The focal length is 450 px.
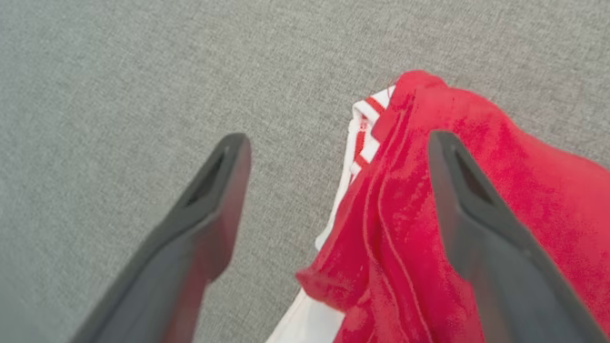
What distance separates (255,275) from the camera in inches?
8.02

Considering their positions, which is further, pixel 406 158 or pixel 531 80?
pixel 531 80

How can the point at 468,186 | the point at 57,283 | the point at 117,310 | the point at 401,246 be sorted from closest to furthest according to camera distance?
the point at 117,310
the point at 468,186
the point at 401,246
the point at 57,283

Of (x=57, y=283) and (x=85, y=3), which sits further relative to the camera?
(x=85, y=3)

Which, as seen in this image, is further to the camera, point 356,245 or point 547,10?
point 547,10

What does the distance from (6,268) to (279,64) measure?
0.208m

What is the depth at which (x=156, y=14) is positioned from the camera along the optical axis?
260mm

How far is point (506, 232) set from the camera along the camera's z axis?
3.11 inches

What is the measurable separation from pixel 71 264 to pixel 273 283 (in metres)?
0.124

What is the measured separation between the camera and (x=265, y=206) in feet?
0.680

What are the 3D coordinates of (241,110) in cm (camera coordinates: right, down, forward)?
(-3.2, -3.0, 22.2)

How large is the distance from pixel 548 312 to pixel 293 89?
0.538ft

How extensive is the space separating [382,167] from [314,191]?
0.175ft

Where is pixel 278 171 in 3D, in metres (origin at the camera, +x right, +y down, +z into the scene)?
(-0.012, 0.000, 0.208)

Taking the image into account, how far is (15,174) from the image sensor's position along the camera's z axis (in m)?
0.282

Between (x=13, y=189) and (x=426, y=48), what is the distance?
0.258m

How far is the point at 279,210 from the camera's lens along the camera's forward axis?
8.03 inches

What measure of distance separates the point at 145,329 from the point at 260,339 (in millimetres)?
142

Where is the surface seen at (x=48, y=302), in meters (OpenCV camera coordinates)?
(-0.141, 0.072, 0.261)

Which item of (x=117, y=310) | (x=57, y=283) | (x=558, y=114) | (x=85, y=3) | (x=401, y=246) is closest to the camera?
(x=117, y=310)

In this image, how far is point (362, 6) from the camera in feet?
0.691

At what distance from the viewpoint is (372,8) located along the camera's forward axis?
0.208 meters

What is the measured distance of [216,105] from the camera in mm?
229
